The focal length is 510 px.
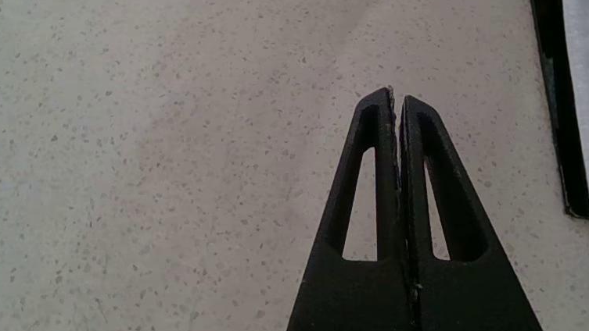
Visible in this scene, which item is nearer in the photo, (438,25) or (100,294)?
(100,294)

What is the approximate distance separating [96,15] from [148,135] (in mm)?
110

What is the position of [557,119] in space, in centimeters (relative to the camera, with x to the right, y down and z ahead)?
(17.2, -3.0, 31.7)

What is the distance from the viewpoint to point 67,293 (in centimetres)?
28.1

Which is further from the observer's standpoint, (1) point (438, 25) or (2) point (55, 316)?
(1) point (438, 25)

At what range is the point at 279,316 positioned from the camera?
0.270m

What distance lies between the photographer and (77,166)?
31.1cm

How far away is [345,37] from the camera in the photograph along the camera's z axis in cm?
34.9

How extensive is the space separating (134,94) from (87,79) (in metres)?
0.034

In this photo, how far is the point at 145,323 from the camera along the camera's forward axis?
272mm

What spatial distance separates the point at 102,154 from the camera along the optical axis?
0.314 metres

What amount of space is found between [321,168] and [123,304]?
0.129 metres

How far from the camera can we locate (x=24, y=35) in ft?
1.172

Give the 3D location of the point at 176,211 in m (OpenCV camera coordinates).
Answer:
(-0.065, 0.025, 0.297)

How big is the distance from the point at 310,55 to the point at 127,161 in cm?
13.5

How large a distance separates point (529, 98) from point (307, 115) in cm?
14.9

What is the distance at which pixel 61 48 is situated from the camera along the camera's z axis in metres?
0.350

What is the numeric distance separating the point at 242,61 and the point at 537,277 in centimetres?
22.5

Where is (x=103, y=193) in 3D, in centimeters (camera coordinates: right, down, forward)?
(-10.8, 1.5, 30.4)

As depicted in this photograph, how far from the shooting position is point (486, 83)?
330 mm
